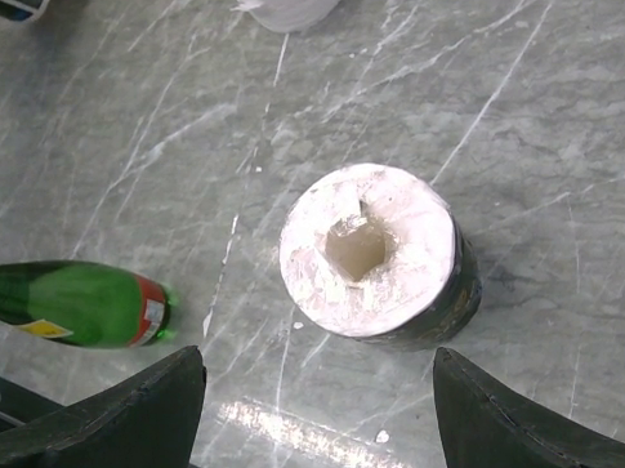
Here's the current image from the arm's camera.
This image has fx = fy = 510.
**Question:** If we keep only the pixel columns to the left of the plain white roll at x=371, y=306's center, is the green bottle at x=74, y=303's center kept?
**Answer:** yes

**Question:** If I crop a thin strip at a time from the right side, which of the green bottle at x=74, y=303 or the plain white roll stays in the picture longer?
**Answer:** the green bottle

